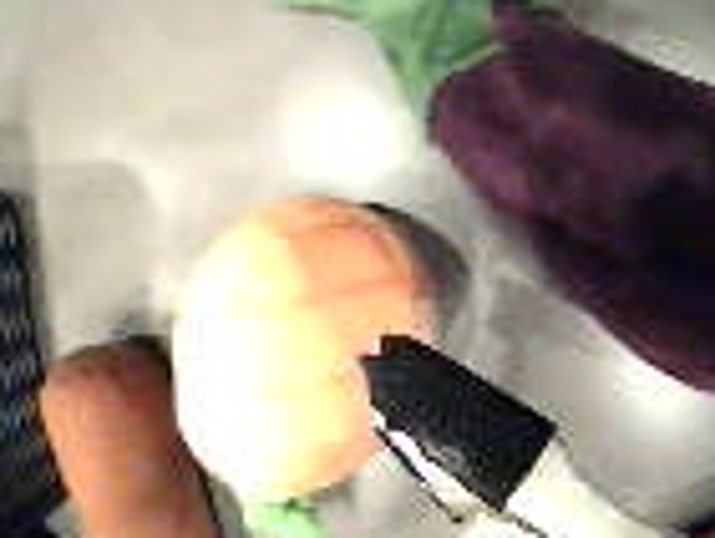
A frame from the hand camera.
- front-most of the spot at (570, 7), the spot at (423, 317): spot at (423, 317)
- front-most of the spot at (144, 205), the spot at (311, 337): spot at (311, 337)
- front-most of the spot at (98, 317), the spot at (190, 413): spot at (190, 413)
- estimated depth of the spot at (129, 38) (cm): 17
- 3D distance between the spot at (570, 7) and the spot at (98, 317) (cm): 30
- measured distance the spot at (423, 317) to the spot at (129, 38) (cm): 21
